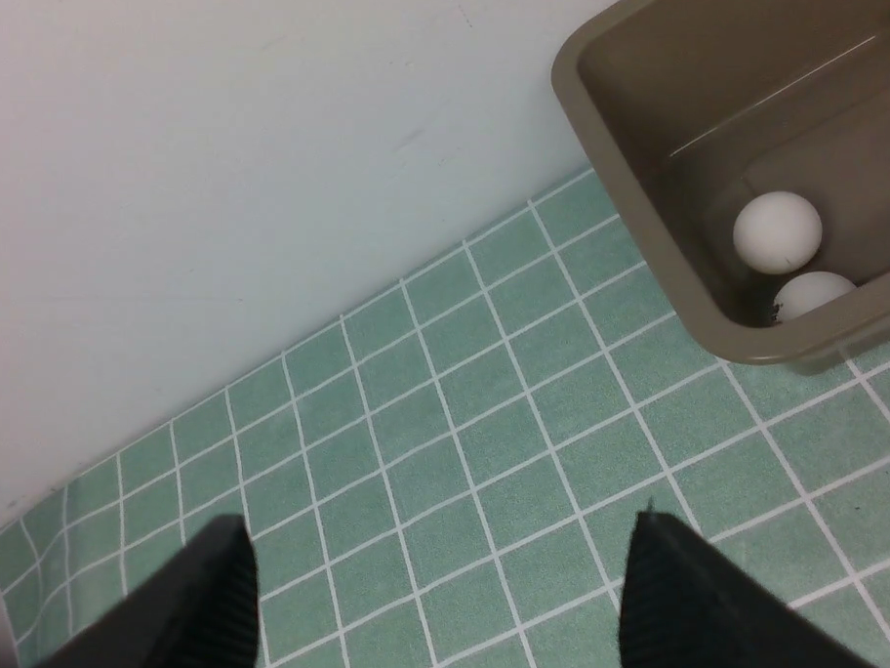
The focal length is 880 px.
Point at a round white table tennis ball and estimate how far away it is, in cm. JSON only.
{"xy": [778, 229], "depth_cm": 42.4}
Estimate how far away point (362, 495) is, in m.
0.509
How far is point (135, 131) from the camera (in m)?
0.436
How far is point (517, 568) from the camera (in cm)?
44.1
